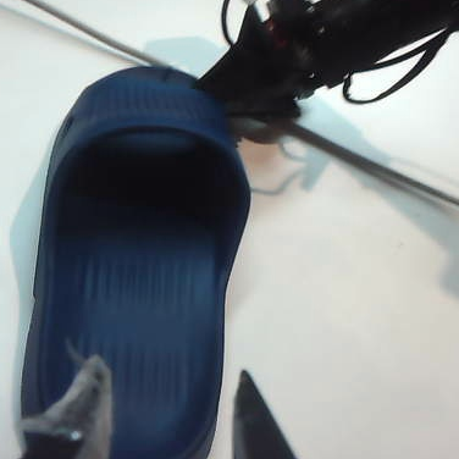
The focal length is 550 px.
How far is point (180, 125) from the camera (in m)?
0.288
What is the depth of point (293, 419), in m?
0.281
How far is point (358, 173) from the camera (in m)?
0.446
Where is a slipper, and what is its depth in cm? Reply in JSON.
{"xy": [148, 192], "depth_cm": 32.3}
